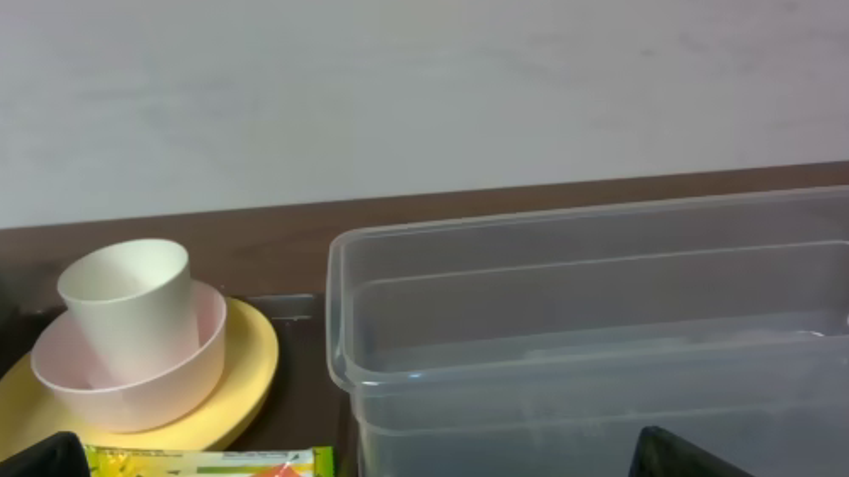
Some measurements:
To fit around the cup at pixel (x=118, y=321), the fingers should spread 6.6 cm.
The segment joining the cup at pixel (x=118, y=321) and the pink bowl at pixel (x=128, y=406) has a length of 5.1 cm.
